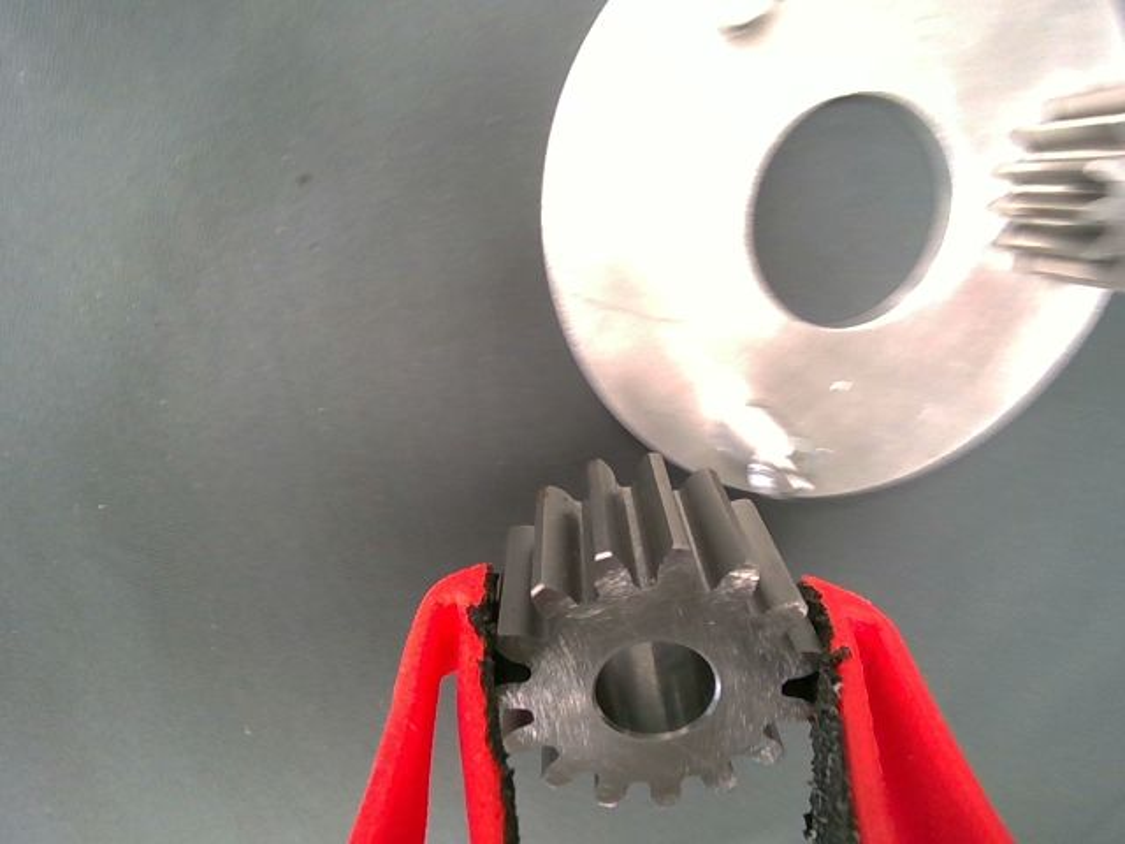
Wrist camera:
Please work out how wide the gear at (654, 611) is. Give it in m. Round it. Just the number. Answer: 0.04
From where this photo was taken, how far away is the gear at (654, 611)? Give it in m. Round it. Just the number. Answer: 0.08
